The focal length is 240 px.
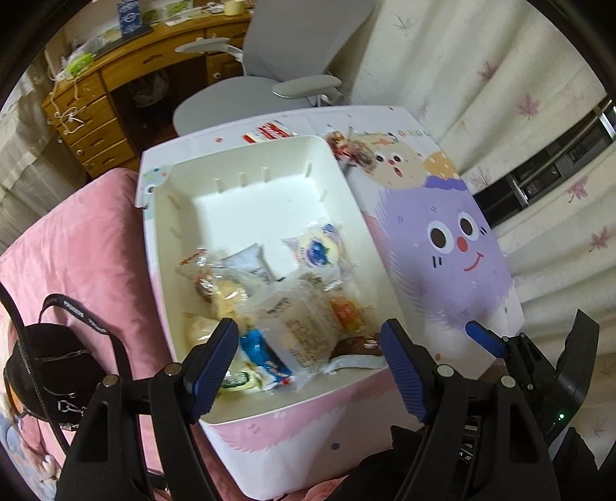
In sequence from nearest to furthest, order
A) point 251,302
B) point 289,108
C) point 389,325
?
point 389,325 → point 251,302 → point 289,108

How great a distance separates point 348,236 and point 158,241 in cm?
23.8

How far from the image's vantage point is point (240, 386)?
0.253 meters

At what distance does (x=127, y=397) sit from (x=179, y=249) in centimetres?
27.7

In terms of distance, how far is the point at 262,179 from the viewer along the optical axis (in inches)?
14.02

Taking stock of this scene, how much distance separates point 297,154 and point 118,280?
450 millimetres

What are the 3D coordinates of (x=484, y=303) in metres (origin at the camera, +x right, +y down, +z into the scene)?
(0.348, 0.082, 0.364)

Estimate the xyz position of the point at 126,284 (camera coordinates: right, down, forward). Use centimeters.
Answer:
(-39.6, 5.0, 40.7)

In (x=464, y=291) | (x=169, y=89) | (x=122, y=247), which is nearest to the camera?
(x=464, y=291)

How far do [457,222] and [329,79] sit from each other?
1.594 ft

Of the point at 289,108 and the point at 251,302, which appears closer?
the point at 251,302

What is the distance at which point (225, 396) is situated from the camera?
9.74 inches

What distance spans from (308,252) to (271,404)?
0.186 m

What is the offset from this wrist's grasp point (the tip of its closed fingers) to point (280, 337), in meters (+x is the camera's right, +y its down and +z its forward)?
(-0.027, 0.042, 0.099)

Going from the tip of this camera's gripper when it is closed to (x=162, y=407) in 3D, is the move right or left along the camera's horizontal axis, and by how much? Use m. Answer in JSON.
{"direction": "left", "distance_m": 0.048}

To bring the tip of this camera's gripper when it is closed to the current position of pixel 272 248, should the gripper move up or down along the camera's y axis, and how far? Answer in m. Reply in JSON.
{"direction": "up", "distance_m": 0.054}

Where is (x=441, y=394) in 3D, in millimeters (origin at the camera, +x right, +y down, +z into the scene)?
(48, 47, 65)

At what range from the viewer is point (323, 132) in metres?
0.424

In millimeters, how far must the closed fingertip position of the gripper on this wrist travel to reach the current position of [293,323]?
107

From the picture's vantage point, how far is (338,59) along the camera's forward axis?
55.3cm

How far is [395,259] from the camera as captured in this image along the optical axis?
0.358 m

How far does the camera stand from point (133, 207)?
48.9 cm

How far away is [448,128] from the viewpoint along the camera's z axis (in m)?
0.430

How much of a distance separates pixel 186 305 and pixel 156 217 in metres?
0.115

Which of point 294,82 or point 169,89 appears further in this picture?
point 169,89

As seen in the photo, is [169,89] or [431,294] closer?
[431,294]

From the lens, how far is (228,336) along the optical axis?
0.106 metres
